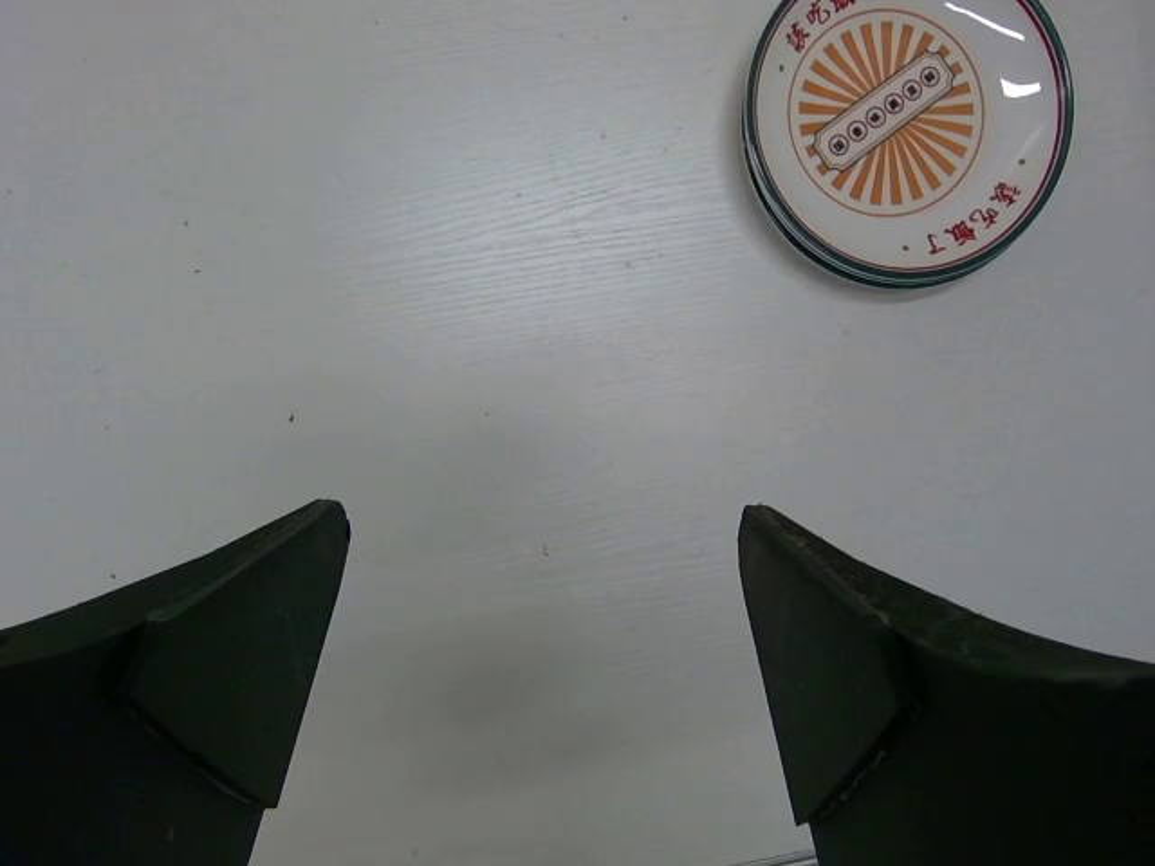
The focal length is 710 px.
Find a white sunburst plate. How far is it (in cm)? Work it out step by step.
Pixel: (908, 125)
Edge pixels: (748, 144), (1069, 144)
Apparent span = 1069 - 748 = 321 px
Physical span ≈ 17.8 cm
Distance from the camera = focal length * physical span / apparent span = 710 * 17.8 / 321 = 39.4 cm
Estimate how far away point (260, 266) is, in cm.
39.5
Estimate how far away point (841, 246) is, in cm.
38.2
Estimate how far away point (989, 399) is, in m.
0.41
